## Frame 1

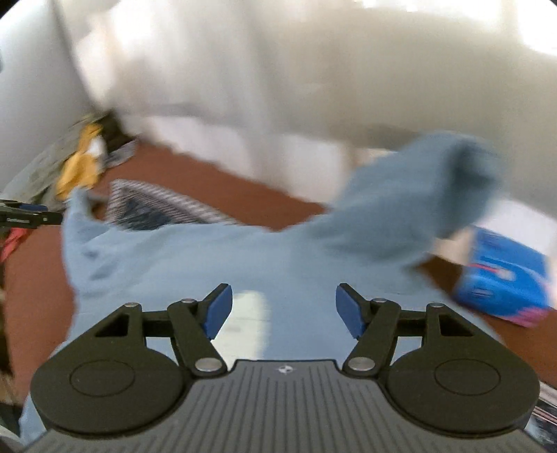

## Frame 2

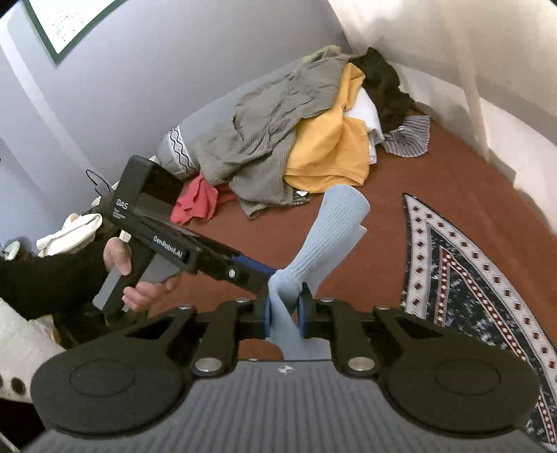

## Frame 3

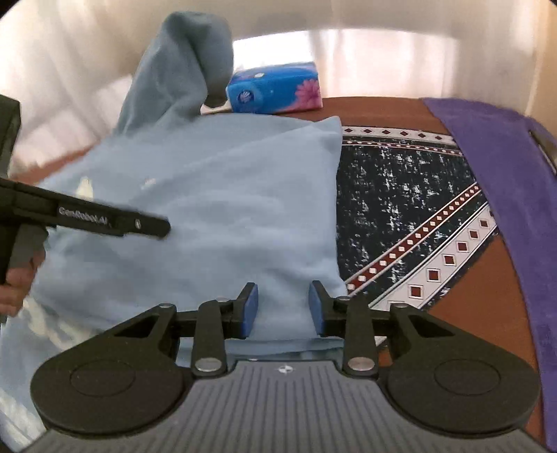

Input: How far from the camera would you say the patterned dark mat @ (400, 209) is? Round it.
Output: It's roughly 20 centimeters from the lens.
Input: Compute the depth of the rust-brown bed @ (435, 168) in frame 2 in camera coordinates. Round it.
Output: The depth is 37 centimeters.
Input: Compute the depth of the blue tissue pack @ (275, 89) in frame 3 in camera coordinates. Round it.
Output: Its depth is about 32 centimeters.
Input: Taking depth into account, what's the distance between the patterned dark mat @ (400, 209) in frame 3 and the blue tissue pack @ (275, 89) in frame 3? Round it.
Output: 24 centimeters
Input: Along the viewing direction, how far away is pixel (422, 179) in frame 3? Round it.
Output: Maybe 21 centimeters.
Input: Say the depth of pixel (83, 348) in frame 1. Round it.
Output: Depth: 5 centimeters.
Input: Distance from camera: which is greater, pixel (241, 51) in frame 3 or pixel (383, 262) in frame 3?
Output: The farther one is pixel (241, 51) in frame 3.
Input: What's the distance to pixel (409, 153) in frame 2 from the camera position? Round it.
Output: I'd estimate 41 centimeters.
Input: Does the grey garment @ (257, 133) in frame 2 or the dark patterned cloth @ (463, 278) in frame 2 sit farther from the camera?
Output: That's the grey garment.
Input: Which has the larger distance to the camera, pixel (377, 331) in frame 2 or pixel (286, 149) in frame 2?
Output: Looks like pixel (286, 149) in frame 2.
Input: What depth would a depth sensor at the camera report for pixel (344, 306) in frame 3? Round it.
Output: Maybe 9 centimeters.
